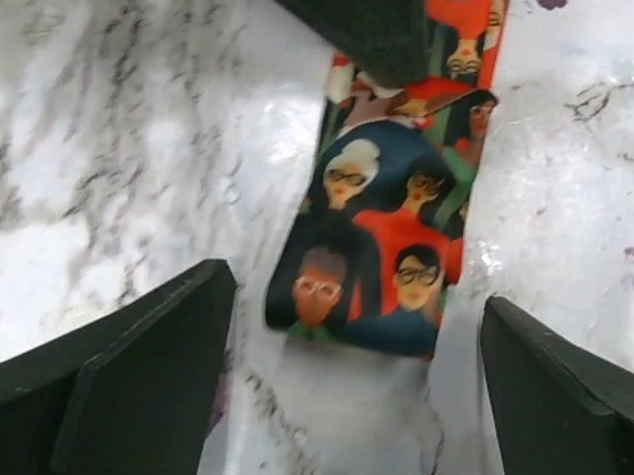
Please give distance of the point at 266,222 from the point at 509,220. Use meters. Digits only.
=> 0.065
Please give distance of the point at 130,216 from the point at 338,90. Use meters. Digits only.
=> 0.064
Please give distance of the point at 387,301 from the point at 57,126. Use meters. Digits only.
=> 0.101
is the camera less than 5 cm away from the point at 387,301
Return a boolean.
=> false
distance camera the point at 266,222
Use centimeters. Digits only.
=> 16.1
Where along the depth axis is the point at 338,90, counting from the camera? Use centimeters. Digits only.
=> 16.1
